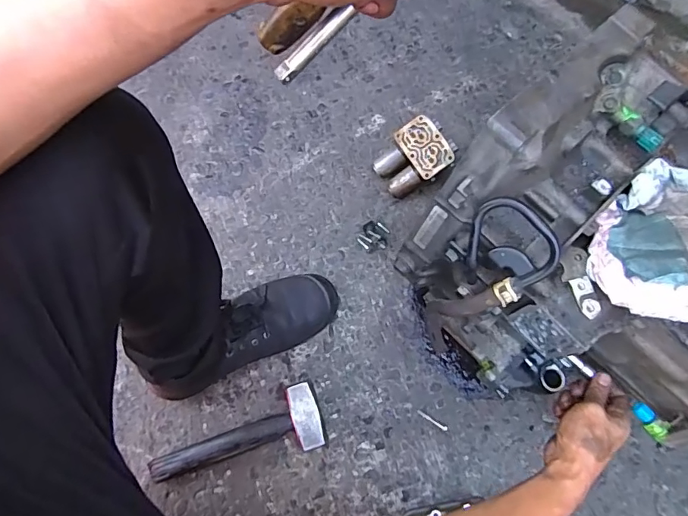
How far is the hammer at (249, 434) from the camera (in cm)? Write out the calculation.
Opposite edges: (147, 470), (320, 412)
Real span across the line of sight: about 26.3 cm
Span in the image = sqrt((320 - 147)^2 + (470 - 412)^2) = 182 px
Focal length: about 470 px
Distance = focal length * real span / span in the image = 470 * 26.3 / 182 = 67.9 cm
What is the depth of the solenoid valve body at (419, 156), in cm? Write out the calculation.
Opposite edges: (378, 177), (439, 129)
Real span across the line of sight: about 13.5 cm
Span in the image = sqrt((439 - 378)^2 + (177 - 129)^2) = 78 px
Distance = focal length * real span / span in the image = 470 * 13.5 / 78 = 81.3 cm
